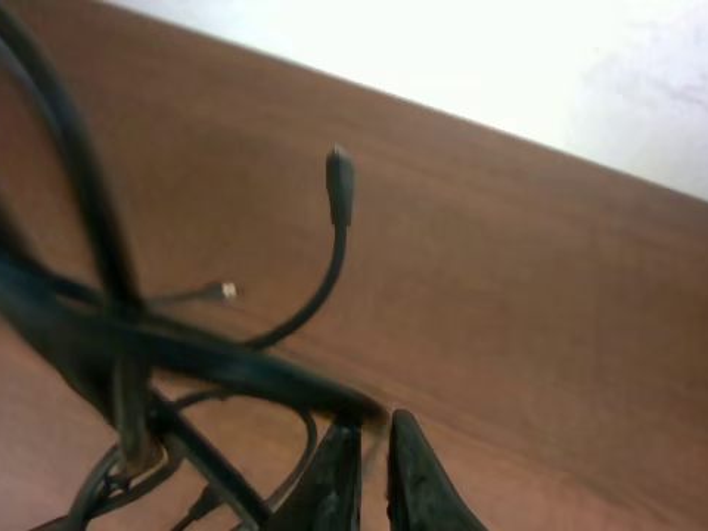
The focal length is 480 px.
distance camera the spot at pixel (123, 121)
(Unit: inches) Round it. 25 inches
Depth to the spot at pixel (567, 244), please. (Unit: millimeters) 574 millimeters
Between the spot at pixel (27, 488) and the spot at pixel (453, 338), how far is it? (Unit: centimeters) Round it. 41 centimeters
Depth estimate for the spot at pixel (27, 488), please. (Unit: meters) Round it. 0.42 meters
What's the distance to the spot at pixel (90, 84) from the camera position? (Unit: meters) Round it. 0.66 meters
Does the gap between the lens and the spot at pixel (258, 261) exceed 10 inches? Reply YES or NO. YES
